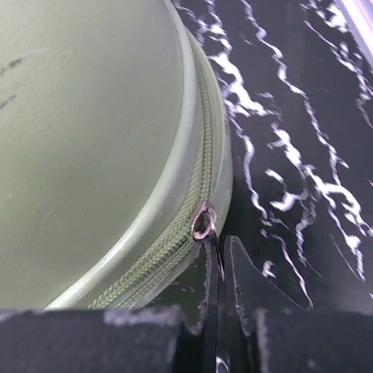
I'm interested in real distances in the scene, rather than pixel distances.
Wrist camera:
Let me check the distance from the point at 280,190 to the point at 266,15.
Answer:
144 mm
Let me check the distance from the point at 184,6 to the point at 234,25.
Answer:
47 mm
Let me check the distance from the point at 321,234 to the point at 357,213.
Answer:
28 mm
